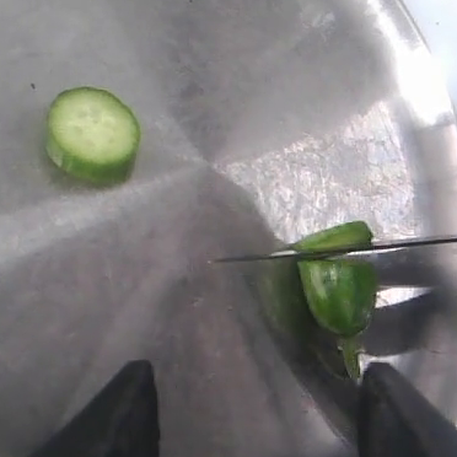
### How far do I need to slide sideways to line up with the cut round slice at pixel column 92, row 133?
The left/right gap between the gripper fingers and the cut round slice at pixel column 92, row 133 measures 4.5 cm to the left.

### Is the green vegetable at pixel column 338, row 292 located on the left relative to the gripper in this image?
No.

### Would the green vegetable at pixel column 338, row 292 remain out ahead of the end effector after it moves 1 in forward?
Yes.

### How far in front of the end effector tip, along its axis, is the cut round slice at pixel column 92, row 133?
Looking down the gripper's axis, the fingertips are behind the cut round slice at pixel column 92, row 133 by 6.3 cm.

